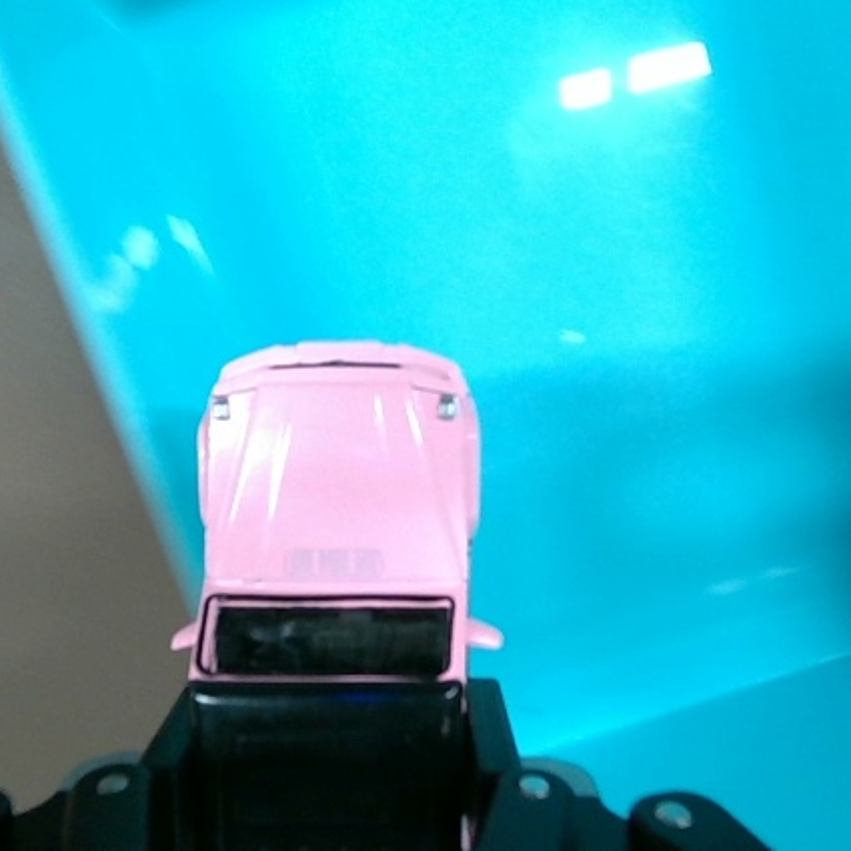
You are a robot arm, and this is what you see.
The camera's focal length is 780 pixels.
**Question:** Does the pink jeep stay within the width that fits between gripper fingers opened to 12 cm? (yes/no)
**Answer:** yes

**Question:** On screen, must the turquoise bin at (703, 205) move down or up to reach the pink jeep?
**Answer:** down

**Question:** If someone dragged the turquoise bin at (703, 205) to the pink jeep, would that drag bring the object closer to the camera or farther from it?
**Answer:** closer

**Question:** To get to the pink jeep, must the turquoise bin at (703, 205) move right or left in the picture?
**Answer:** left

